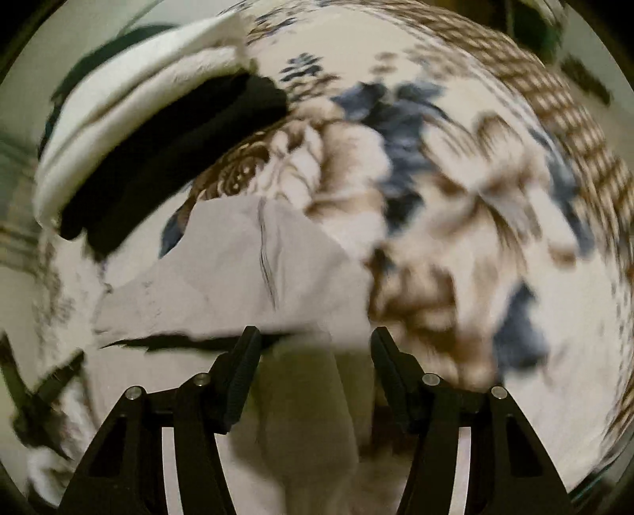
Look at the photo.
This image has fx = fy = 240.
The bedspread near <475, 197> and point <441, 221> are 4 centimeters apart.
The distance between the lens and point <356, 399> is 15 centimeters.
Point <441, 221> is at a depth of 15 centimeters.
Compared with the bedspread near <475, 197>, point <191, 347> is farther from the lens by 4 centimeters.
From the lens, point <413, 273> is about 16 centimeters away.
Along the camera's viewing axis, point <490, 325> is 13 centimeters out.
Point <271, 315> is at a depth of 17 centimeters.
